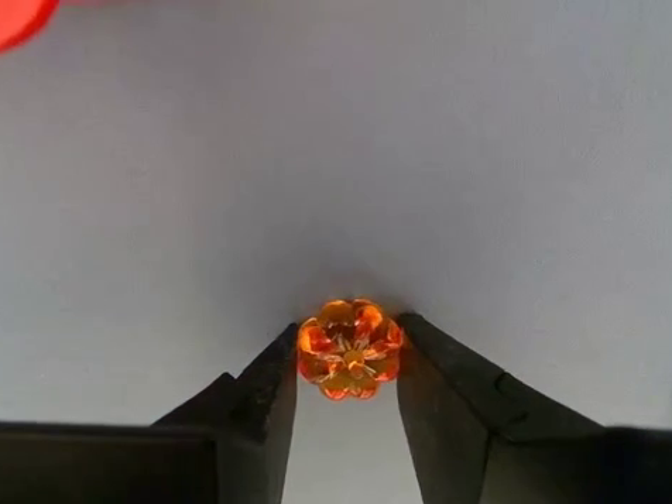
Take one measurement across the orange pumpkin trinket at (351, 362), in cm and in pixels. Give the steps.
Physical size ≈ 2.1 cm
Edges: (351, 300), (351, 397)
Size in the image = 397 - 300 = 97 px
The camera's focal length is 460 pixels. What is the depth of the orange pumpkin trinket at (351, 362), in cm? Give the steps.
Depth = focal length · physical size / size in the image = 460 · 2.1 / 97 = 10.0 cm
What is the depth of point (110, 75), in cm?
8.6
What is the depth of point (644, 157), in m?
0.090
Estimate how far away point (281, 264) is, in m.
0.097
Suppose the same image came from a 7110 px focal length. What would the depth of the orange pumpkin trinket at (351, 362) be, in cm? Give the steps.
Depth = focal length · physical size / size in the image = 7110 · 2.1 / 97 = 153.9 cm
